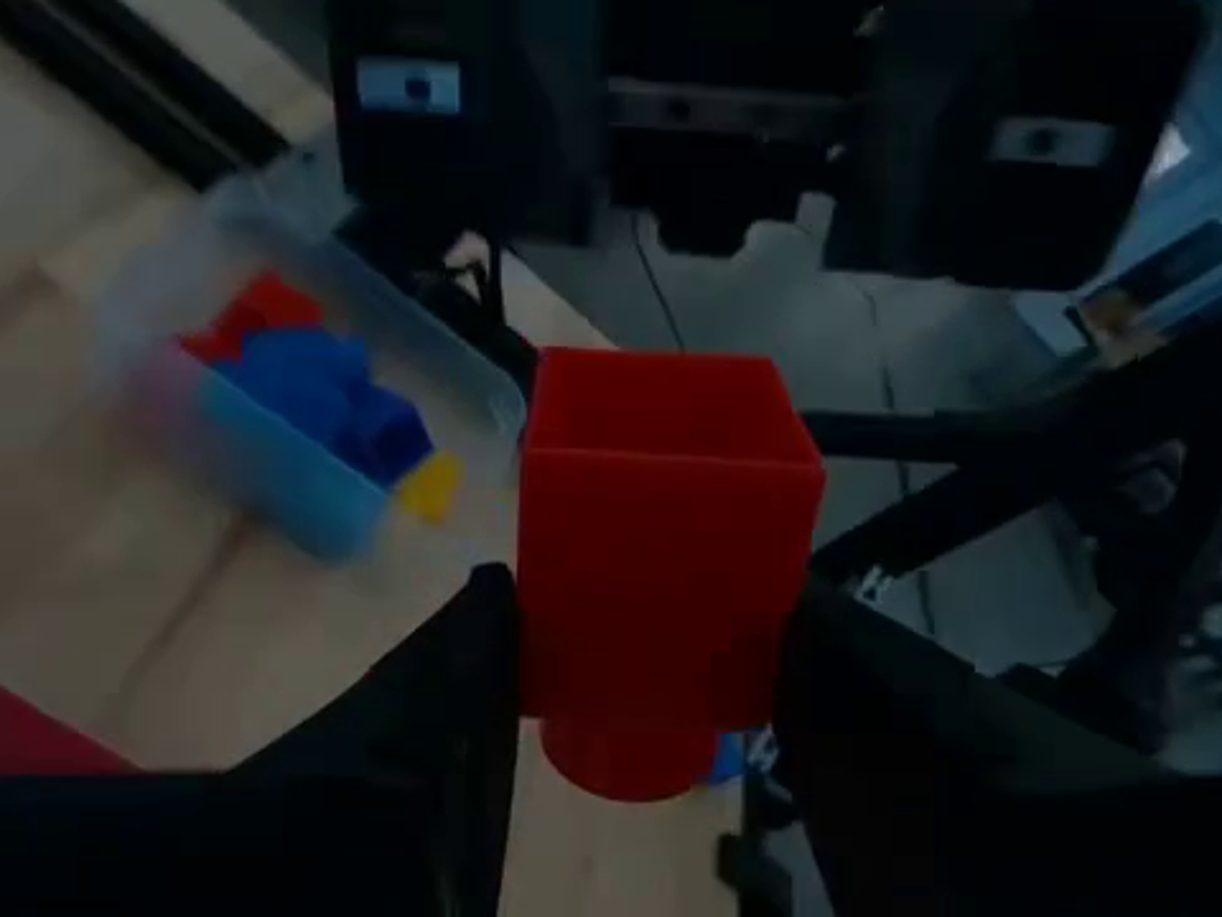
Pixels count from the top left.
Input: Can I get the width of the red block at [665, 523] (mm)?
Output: About 31 millimetres
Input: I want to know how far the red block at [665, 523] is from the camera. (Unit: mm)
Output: About 87 millimetres
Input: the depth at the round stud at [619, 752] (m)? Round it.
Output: About 0.11 metres
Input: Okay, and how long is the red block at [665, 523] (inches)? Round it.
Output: About 2 inches
